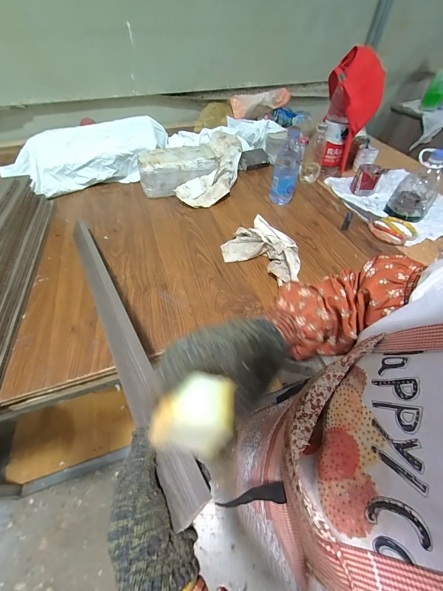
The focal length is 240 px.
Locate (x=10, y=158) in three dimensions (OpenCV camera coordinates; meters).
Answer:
(-0.854, -0.551, 0.967)

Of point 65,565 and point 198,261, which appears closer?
point 198,261

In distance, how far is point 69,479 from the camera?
1.009 meters

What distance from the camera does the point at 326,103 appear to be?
1365 millimetres

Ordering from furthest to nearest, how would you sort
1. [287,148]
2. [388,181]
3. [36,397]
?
[388,181], [287,148], [36,397]

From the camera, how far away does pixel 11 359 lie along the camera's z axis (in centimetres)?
43.4

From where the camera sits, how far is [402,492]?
0.156 metres

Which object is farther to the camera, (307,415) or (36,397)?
(36,397)

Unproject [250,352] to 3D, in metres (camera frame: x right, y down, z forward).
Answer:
(0.027, 0.053, 0.224)

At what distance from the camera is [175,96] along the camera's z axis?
3.638 ft

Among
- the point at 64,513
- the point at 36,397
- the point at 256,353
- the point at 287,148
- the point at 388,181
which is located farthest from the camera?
the point at 64,513

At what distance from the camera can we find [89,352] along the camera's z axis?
1.432 feet

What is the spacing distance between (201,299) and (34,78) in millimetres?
1406

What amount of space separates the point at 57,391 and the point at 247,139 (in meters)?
0.984

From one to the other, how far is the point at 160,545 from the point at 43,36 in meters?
1.572

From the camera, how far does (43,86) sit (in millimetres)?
1136

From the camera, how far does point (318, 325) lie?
27.8cm

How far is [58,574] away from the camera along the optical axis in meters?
0.872

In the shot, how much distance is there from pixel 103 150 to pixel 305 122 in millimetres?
841

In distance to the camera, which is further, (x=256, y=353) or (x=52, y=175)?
(x=52, y=175)

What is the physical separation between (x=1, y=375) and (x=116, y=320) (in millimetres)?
246

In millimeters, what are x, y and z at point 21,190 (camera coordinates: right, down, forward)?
(-512, -270, 613)

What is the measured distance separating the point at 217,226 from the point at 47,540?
1350mm
